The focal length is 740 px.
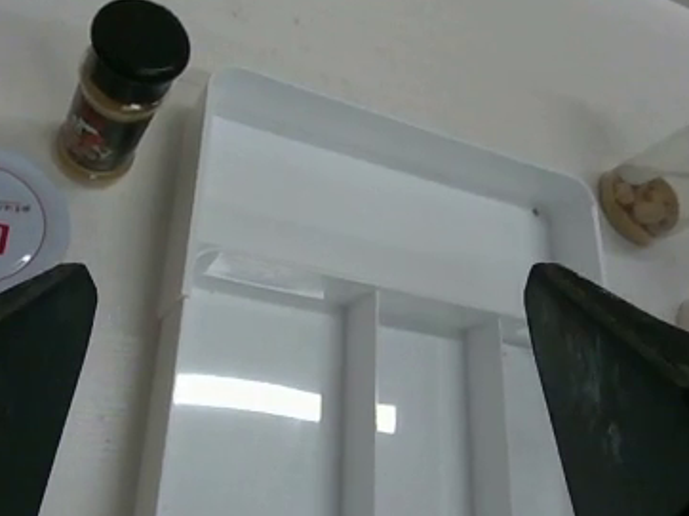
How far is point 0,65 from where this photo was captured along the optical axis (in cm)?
37.0

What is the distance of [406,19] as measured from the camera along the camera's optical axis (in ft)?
1.751

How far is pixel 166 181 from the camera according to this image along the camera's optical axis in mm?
394

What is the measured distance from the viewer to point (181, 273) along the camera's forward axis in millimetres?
342

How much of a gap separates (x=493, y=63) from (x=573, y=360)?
18.78 inches

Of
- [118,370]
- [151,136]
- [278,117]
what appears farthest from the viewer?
[278,117]

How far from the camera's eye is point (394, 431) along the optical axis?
0.402m

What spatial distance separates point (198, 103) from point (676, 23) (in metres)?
0.557

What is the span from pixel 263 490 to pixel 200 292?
10.0 centimetres

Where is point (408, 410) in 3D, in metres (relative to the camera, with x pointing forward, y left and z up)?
(0.411, -0.034, -0.082)

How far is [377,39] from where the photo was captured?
513 mm

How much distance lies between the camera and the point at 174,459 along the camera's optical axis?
1.122ft

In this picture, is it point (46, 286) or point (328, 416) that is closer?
point (46, 286)

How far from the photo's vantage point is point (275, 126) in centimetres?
43.2

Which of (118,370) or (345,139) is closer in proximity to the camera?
(118,370)

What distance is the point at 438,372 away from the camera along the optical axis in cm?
43.0

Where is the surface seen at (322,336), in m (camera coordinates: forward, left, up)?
(0.401, 0.012, -0.041)

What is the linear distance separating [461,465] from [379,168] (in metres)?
0.181

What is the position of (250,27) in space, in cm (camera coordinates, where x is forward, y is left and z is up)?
(46.0, 6.0, 14.6)

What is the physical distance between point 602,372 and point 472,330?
0.330 m

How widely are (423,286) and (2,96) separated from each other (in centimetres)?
25.6

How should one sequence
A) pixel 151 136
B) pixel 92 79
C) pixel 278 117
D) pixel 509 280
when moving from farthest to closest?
pixel 509 280, pixel 278 117, pixel 151 136, pixel 92 79

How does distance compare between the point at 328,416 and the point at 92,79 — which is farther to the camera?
the point at 328,416
